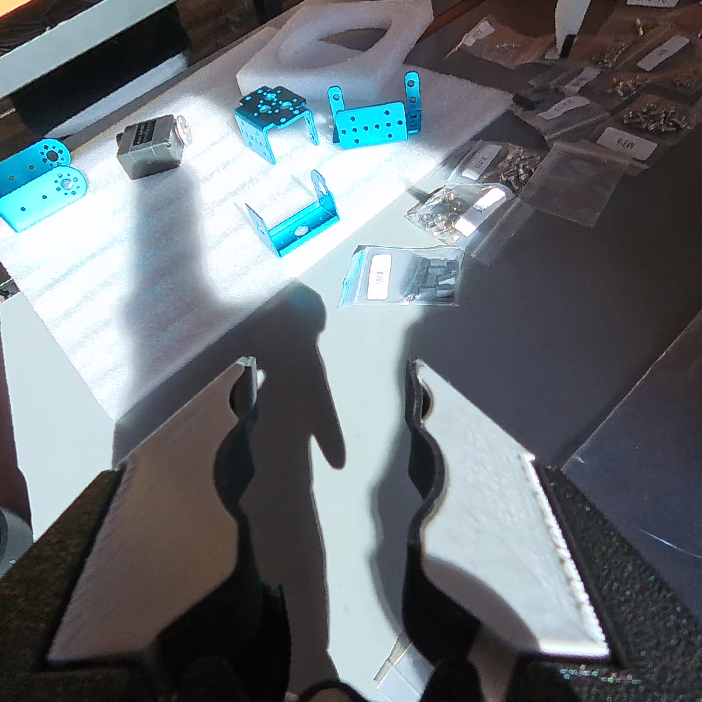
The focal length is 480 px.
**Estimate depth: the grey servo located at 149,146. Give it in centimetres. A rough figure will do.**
35 cm

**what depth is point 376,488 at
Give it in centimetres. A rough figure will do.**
19 cm

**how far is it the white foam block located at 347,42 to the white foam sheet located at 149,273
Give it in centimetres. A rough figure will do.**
27 cm

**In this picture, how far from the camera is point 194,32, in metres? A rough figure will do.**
2.67 m

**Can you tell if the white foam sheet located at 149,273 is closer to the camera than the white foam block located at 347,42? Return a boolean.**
true

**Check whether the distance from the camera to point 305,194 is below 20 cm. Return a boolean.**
false

